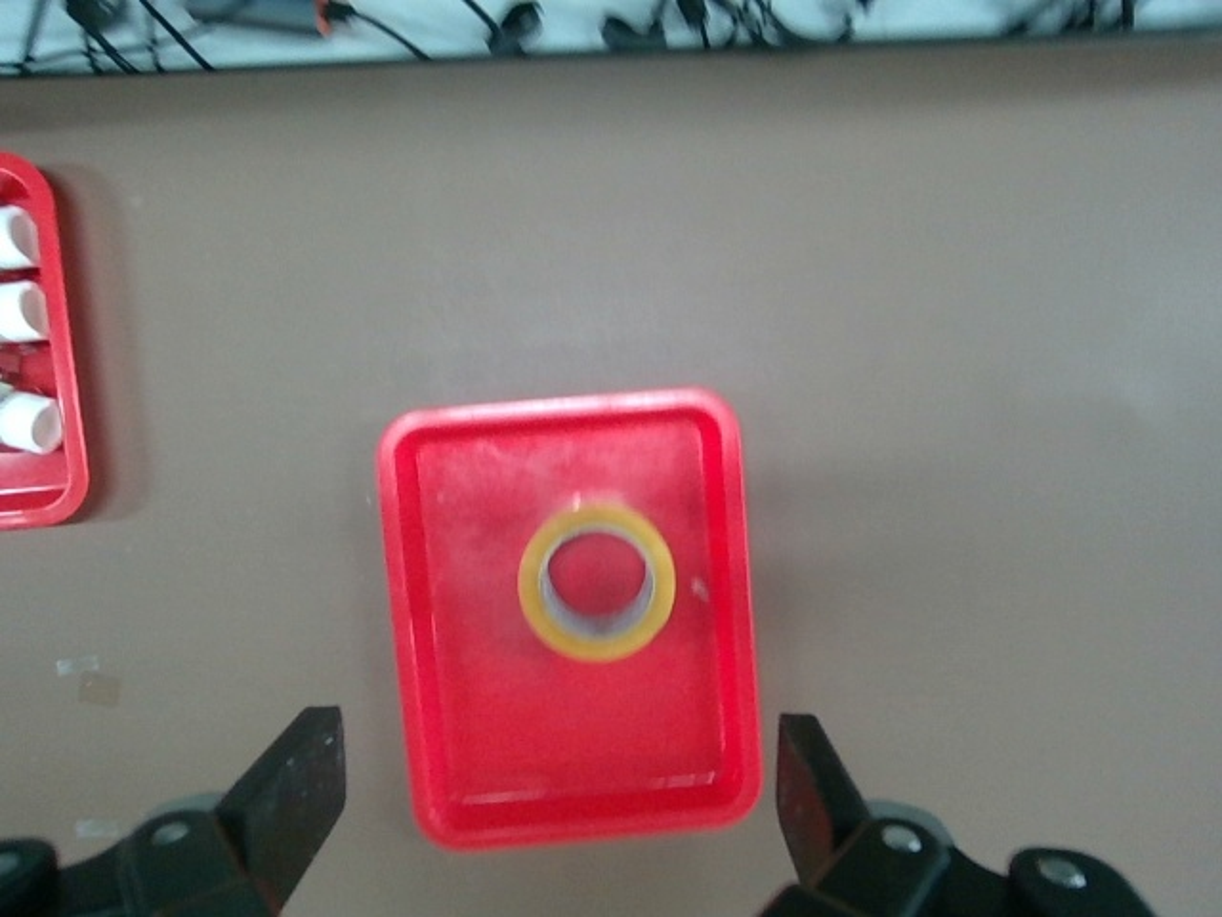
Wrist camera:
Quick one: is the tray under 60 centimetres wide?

Yes.

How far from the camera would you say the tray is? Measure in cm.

58.0

